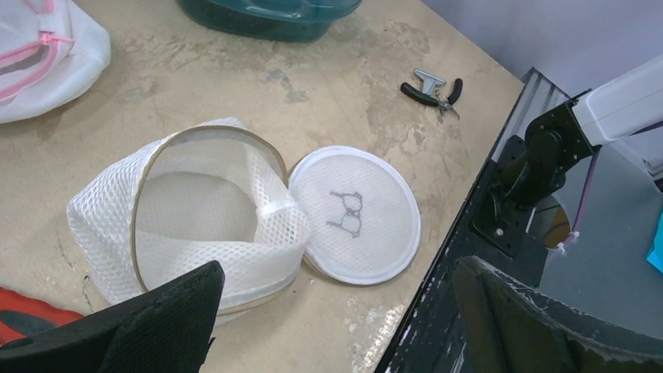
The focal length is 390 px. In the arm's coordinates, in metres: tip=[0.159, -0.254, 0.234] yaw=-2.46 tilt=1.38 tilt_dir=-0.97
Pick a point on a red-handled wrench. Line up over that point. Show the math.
Red-handled wrench: pixel (14, 316)
Going straight down, the gripper lands at: (258, 354)
Gap right in the image ≈ -0.172 m
Gap up in the image ≈ 0.012 m
Image right, in the arm's axes = (cos(yaw), sin(yaw)) = (cos(-2.46), sin(-2.46)) = (-0.777, -0.630)
Image up, in the arm's axes = (-sin(yaw), cos(yaw)) = (0.630, -0.777)
Move = gap right × image right + gap up × image up = -0.172 × (-0.777, -0.630) + 0.012 × (0.630, -0.777) = (0.141, 0.099) m
Target = tip + move = (0.159, -0.254) + (0.141, 0.099) = (0.300, -0.155) m
Distance to move = √(0.141² + 0.099²) = 0.172 m
Lined up already (within 0.02 m)? 0.172 ≥ 0.02, so no
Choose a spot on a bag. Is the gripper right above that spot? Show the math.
Bag: pixel (43, 47)
Going straight down, the gripper lands at: (258, 354)
Gap right in the image ≈ -0.223 m
Gap up in the image ≈ 0.230 m
Image right, in the arm's axes = (cos(yaw), sin(yaw)) = (cos(-2.46), sin(-2.46)) = (-0.777, -0.630)
Image up, in the arm's axes = (-sin(yaw), cos(yaw)) = (0.630, -0.777)
Move = gap right × image right + gap up × image up = -0.223 × (-0.777, -0.630) + 0.230 × (0.630, -0.777) = (0.318, -0.038) m
Target = tip + move = (0.159, -0.254) + (0.318, -0.038) = (0.477, -0.292) m
Distance to move = √(0.318² + (-0.038)²) = 0.320 m
Lined up (within 0.02 m)? 0.320 ≥ 0.02, so no
